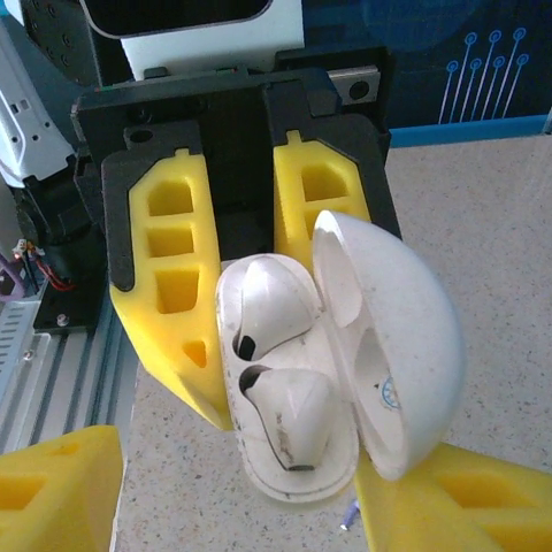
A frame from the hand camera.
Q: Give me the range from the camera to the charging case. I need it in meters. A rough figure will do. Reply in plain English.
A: The range from the camera to the charging case is 0.07 m.
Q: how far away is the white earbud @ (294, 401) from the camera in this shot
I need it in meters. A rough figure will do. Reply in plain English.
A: Measured from the camera, the white earbud @ (294, 401) is 0.07 m away.
